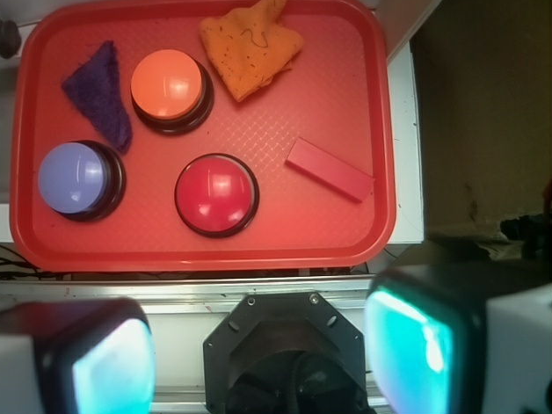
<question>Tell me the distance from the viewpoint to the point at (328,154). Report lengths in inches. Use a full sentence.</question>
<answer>From where the picture was taken, the point at (328,154) is about 11.9 in away.</answer>
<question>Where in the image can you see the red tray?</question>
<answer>(345,235)</answer>
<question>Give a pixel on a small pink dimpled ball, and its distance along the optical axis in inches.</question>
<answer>This photo doesn't show any small pink dimpled ball.</answer>
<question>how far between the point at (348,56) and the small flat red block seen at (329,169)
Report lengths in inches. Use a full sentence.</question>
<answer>The small flat red block seen at (329,169) lies at a distance from the point at (348,56) of about 5.5 in.</answer>
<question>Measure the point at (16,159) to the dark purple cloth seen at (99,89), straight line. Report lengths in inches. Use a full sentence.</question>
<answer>The straight-line distance between the point at (16,159) and the dark purple cloth seen at (99,89) is 5.0 in.</answer>
